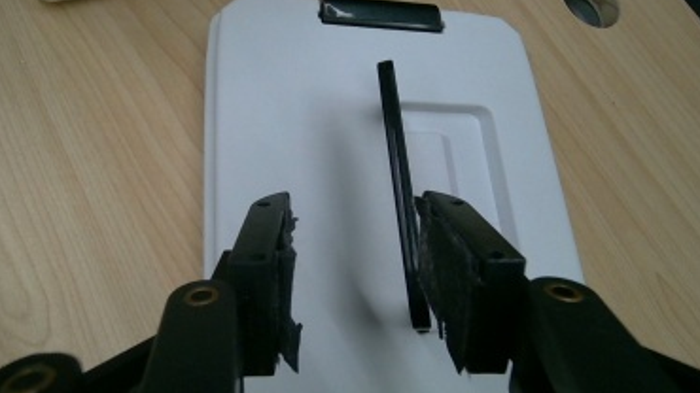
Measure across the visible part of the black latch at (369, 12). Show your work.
True size ≈ 6.8 cm
Edge pixels: (319, 8), (440, 19)
Apparent size = √((440 − 319)² + (19 − 8)²) = 121 px
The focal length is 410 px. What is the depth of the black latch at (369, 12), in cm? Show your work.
Depth = focal length × true size ÷ apparent size = 410 × 6.8 ÷ 121 = 23.0 cm
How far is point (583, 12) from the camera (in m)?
0.32
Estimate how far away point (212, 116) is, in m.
0.19
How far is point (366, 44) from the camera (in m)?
0.21
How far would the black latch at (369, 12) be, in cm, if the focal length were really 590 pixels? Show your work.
Depth = focal length × true size ÷ apparent size = 590 × 6.8 ÷ 121 = 33.2 cm
